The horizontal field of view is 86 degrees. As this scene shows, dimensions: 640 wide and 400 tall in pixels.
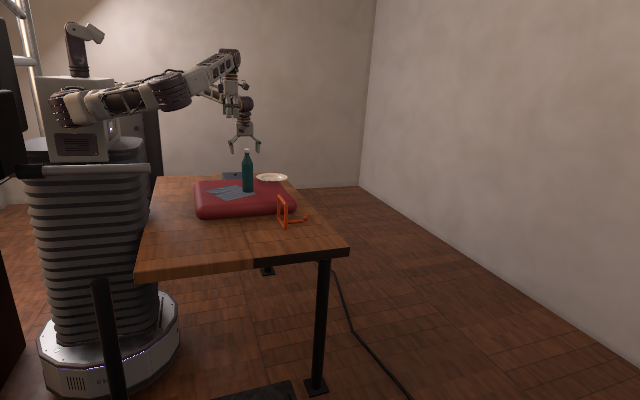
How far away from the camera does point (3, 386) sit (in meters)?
1.60

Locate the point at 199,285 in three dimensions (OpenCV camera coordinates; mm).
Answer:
(-851, 604, 2443)

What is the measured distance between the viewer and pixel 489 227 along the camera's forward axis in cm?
285.1

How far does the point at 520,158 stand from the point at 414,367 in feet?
5.55

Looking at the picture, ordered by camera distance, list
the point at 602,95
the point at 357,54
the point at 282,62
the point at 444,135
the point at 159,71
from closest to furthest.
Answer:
1. the point at 602,95
2. the point at 444,135
3. the point at 159,71
4. the point at 282,62
5. the point at 357,54

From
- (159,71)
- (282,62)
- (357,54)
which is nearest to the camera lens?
(159,71)

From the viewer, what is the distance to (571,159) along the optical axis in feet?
7.24

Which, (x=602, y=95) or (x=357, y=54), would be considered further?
(x=357, y=54)

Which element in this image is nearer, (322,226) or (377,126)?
(322,226)

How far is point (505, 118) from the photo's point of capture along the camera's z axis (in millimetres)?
2643

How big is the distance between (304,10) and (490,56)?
224.8 cm

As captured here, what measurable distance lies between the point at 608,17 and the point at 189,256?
255.3 centimetres

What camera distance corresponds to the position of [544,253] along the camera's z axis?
2.42 m

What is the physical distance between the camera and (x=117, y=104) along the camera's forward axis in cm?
109.0

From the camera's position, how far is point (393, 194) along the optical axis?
4.17 meters

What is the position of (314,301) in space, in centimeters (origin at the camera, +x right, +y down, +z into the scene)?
(-3.7, 68.8, 234.4)

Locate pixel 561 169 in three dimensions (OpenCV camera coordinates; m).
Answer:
(1.584, -0.200, 2.269)

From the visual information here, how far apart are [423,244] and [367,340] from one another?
1505 mm

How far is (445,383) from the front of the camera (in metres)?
1.76

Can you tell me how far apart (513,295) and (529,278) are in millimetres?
169

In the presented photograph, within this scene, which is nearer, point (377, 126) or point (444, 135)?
point (444, 135)

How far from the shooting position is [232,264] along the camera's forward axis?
49.77 inches

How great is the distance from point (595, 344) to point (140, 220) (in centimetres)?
263.7
